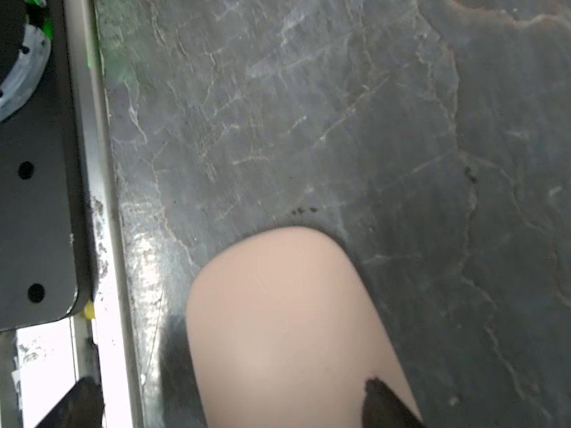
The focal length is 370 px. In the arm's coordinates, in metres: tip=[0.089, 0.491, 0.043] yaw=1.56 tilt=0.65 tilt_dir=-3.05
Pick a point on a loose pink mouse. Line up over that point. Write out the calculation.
Loose pink mouse: at (286, 310)
Where the gripper would land: (240, 382)
Offset right in the image ~ 0.014 m
Offset up in the image ~ 0.018 m
Image right, in the arm's axes = (cos(yaw), sin(yaw)) = (cos(1.56), sin(1.56)) = (0.011, 1.000)
Image up, in the arm's axes = (-sin(yaw), cos(yaw)) = (-1.000, 0.011)
Move = offset right * image right + offset up * image up = 0.014 * (0.011, 1.000) + 0.018 * (-1.000, 0.011) = (-0.018, 0.014) m
Goal = tip + move = (0.089, 0.491) + (-0.018, 0.014) = (0.071, 0.505) m
Length of the move = sqrt((-0.018)**2 + 0.014**2) = 0.023 m
Lined up to begin with (within 0.02 m)? 0.023 >= 0.02, so no
